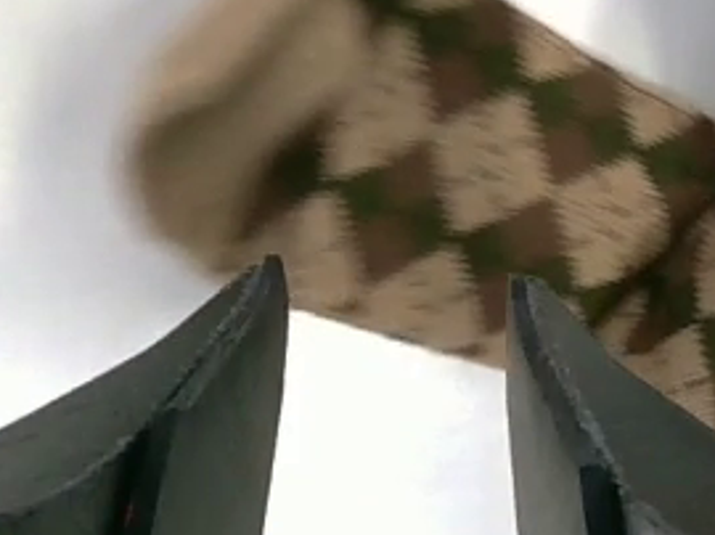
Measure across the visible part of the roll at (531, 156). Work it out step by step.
Physical size ≈ 7.6 cm
Endpoints: (450, 353), (576, 49)
Apparent size = √((576 - 450)² + (353 - 49)²) = 329 px
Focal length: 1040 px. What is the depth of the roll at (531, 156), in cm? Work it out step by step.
Distance from the camera = focal length · physical size / apparent size = 1040 · 7.6 / 329 = 24.0 cm
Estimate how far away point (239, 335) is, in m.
0.11
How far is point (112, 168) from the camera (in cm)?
21.4
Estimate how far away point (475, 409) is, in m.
0.24
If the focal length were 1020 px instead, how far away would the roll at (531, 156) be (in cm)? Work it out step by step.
Distance from the camera = focal length · physical size / apparent size = 1020 · 7.6 / 329 = 23.6 cm
